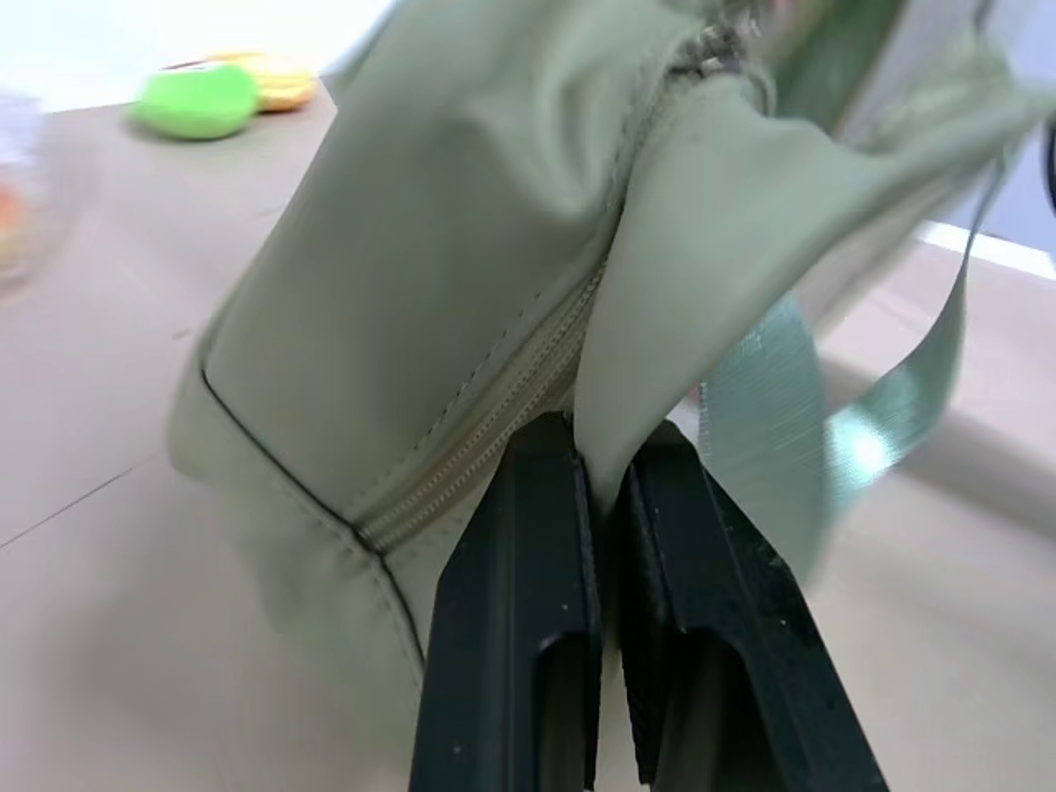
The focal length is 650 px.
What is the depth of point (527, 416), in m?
0.098
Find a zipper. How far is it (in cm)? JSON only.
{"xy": [533, 386], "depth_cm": 9.6}
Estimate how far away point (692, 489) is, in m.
0.069
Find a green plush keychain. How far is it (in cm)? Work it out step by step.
Position in the image: (203, 99)
Opposite edges: (139, 100), (256, 100)
Apparent span = 256 − 139 = 117 px
Physical span ≈ 8.3 cm
Distance = focal length × physical span / apparent span = 650 × 8.3 / 117 = 46.1 cm
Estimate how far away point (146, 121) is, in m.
0.479
